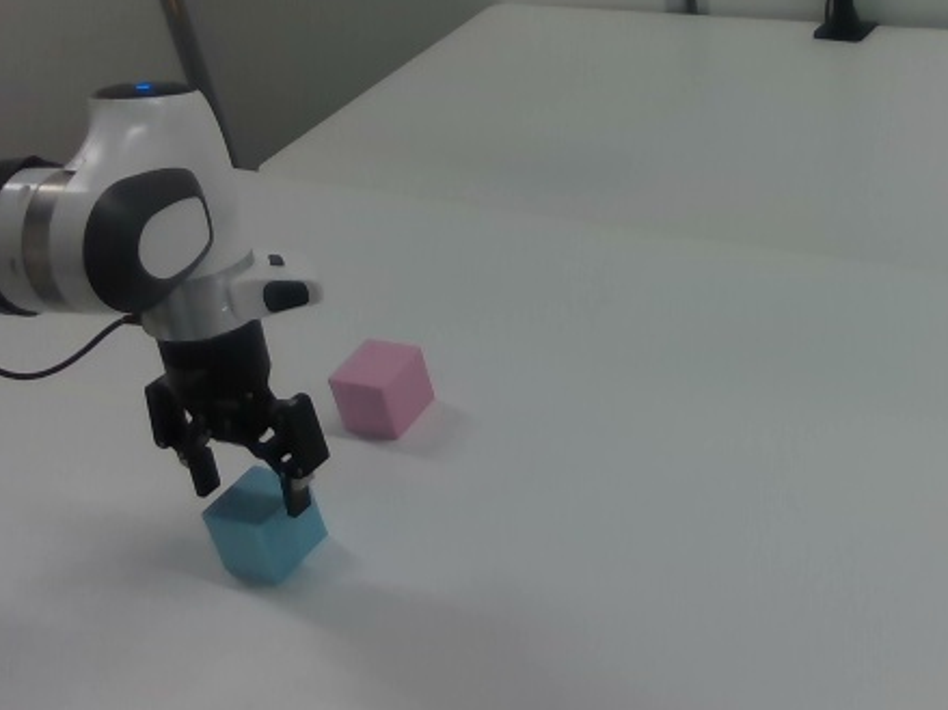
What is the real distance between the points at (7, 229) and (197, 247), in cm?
11.5
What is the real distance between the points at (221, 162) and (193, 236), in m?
0.074
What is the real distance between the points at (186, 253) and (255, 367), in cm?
14.4
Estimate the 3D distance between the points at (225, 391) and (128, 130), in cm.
21.3
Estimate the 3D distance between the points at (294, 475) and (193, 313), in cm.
15.7
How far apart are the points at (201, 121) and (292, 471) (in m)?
0.279
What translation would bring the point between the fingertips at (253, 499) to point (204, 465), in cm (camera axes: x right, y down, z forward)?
-4.2, -2.7, 0.5
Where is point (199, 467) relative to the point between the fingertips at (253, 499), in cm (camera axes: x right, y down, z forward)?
-4.4, -2.6, 0.1
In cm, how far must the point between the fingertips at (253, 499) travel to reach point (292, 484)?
6.0
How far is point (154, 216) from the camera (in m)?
0.837
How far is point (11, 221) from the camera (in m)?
0.826
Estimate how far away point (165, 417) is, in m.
1.041
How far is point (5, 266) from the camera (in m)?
0.831
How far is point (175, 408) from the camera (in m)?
1.051
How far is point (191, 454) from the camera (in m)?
1.050
